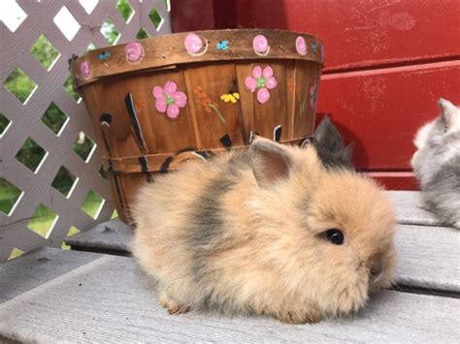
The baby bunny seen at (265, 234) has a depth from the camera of 0.403m.
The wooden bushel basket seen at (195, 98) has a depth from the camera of 0.526m.
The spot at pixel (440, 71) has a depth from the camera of 0.701m.
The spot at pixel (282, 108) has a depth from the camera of 0.558m.
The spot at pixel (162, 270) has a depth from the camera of 0.440m.
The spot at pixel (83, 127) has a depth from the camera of 0.649m.
